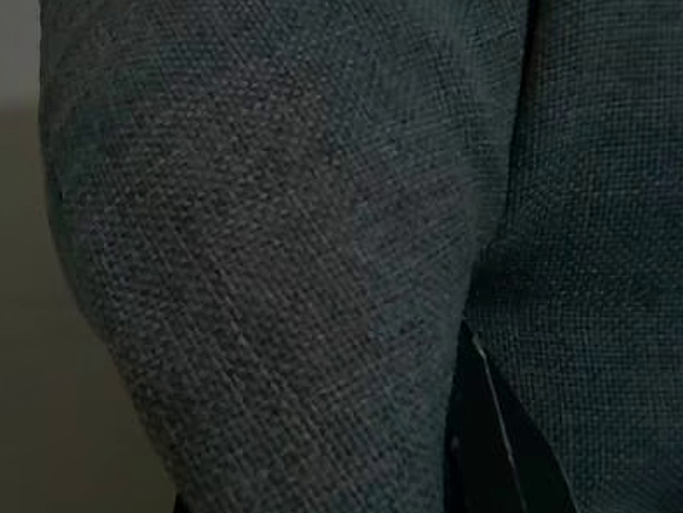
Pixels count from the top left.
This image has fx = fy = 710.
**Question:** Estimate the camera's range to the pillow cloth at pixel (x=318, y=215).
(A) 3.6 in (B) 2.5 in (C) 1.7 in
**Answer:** (B) 2.5 in

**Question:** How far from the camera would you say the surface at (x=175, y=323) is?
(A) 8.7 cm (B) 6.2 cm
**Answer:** (B) 6.2 cm

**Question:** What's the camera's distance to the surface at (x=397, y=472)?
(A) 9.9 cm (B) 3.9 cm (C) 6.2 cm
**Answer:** (C) 6.2 cm

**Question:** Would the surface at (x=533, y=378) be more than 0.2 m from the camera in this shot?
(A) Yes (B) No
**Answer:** (B) No

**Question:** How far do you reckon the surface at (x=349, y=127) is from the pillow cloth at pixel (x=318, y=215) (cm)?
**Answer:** 1.0 cm

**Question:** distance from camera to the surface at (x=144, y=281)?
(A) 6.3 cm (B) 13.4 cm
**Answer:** (A) 6.3 cm

